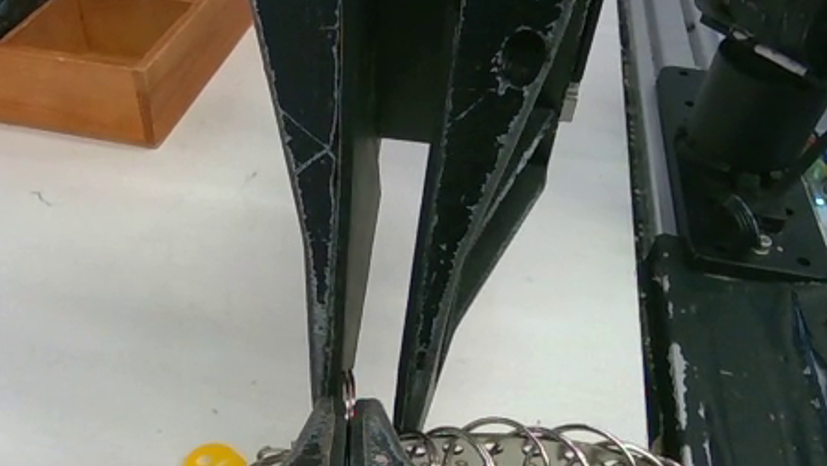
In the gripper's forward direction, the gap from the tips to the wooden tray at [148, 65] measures 26.5 centimeters.
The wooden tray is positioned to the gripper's left.
